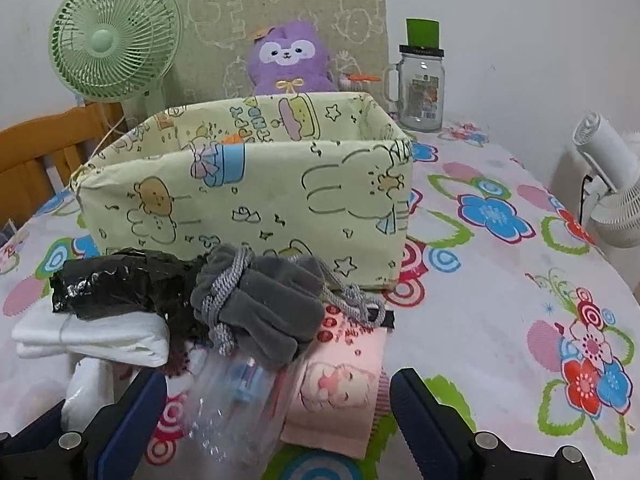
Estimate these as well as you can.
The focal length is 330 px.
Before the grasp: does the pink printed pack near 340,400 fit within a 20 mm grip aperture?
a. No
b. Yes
a.
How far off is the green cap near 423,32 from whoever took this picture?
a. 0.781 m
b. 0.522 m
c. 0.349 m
c.
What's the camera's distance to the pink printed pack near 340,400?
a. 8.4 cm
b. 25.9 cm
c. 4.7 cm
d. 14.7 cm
d.
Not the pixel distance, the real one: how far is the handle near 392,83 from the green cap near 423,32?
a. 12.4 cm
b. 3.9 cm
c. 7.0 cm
a.
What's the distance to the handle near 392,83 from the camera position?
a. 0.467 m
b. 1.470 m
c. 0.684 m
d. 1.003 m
a.
